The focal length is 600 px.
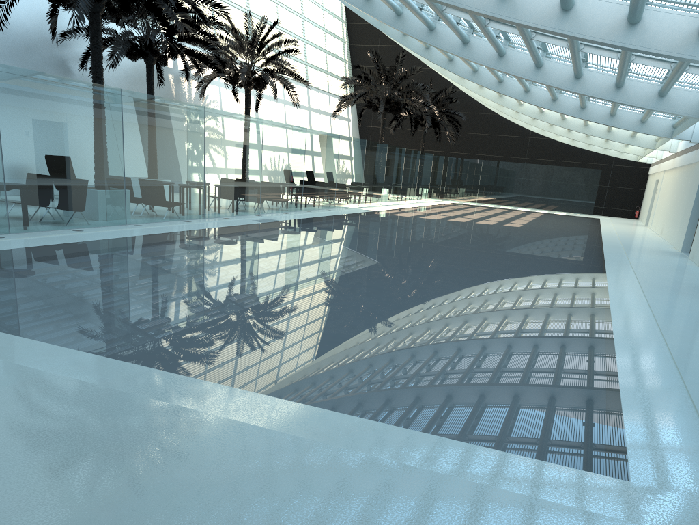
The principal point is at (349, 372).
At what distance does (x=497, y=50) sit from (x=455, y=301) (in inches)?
349

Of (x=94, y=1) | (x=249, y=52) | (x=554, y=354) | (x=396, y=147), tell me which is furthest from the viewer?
(x=396, y=147)

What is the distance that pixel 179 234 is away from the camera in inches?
484

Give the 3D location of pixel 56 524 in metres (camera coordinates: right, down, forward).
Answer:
(-1.29, 0.67, 2.63)

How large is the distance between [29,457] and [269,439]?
51.1 inches

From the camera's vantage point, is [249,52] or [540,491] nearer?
[540,491]

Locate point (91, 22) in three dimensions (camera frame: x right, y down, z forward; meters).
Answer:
(-5.32, -7.20, 12.25)

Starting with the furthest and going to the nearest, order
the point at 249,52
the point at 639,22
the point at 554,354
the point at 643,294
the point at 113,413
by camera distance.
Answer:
1. the point at 249,52
2. the point at 643,294
3. the point at 639,22
4. the point at 554,354
5. the point at 113,413

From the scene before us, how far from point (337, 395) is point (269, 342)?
1396mm

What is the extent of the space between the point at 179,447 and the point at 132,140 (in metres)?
11.0

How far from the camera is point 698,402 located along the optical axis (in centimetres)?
494

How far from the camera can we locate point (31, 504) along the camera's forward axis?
276cm

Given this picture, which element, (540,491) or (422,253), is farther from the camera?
(422,253)

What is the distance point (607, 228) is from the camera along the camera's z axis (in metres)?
26.1

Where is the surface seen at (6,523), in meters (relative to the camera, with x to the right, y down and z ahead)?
(-1.50, 0.66, 2.61)

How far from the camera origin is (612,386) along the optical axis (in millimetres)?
5301

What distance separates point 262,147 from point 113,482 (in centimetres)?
1583

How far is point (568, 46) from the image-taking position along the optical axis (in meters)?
11.2

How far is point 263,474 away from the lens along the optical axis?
321 cm

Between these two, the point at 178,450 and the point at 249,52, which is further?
the point at 249,52

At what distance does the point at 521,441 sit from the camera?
4014 mm

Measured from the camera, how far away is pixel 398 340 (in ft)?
20.1

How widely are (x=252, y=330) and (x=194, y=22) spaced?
15983mm
